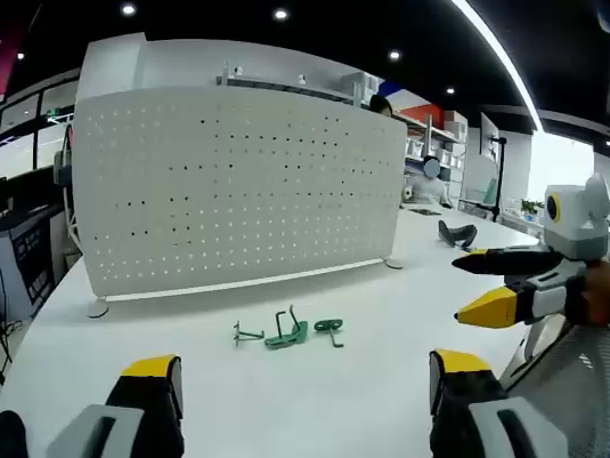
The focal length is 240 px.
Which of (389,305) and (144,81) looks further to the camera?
(144,81)

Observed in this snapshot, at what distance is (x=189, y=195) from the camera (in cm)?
37.0

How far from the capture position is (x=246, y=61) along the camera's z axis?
2.383 metres

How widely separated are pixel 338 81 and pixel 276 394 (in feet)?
12.035

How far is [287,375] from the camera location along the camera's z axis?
0.255 metres

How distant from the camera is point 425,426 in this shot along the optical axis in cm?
17.1

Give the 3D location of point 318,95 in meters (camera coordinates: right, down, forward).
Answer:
(0.161, -1.562, 2.513)

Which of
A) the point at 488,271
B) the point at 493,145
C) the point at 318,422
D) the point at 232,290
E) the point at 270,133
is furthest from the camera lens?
the point at 493,145

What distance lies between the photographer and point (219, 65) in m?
2.255

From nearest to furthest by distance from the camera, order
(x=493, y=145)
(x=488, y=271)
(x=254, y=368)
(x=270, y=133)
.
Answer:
(x=488, y=271)
(x=254, y=368)
(x=270, y=133)
(x=493, y=145)

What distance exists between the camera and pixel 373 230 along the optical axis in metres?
0.577

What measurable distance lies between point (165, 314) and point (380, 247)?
1.698ft

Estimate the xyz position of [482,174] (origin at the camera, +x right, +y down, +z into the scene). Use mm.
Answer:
(3862, -1259, 4115)

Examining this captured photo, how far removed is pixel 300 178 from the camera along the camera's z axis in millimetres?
453

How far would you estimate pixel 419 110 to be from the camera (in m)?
3.836

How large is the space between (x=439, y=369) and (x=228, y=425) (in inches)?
8.48

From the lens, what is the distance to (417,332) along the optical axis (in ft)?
1.111

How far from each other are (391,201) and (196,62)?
9.349 ft

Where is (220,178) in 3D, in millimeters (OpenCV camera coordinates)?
(-142, -86, 386)

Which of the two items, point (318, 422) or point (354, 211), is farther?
point (354, 211)

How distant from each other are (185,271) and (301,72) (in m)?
3.203

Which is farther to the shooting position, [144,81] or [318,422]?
[144,81]

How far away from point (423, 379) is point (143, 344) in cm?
39.3
